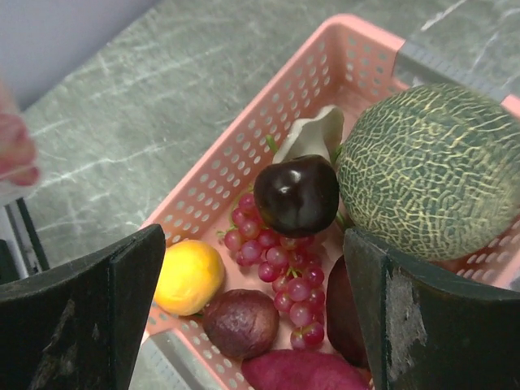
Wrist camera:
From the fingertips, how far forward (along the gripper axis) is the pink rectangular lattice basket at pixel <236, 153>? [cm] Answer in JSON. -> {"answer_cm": 11.9}
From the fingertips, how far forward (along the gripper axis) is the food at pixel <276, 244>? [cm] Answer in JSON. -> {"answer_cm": 5.5}
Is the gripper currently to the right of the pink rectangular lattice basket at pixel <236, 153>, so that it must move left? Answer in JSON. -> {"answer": true}
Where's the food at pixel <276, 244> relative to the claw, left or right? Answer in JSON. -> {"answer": "right"}
